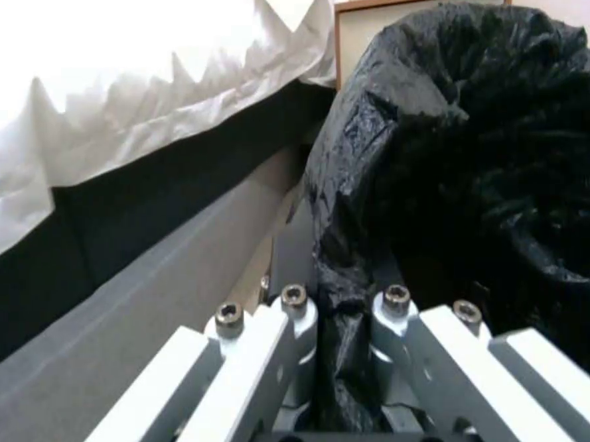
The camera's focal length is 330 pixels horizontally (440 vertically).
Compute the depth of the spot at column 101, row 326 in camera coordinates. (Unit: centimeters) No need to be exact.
It's roughly 43 centimeters from the lens.

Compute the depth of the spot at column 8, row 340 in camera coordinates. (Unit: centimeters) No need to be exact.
It's roughly 37 centimeters from the lens.

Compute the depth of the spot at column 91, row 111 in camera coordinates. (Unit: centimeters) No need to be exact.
It's roughly 37 centimeters from the lens.

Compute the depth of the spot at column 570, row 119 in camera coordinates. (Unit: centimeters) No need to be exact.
It's roughly 15 centimeters from the lens.

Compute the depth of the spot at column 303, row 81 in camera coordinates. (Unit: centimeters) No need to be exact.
It's roughly 88 centimeters from the lens.

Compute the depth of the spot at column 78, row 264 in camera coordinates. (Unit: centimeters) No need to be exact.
It's roughly 43 centimeters from the lens.

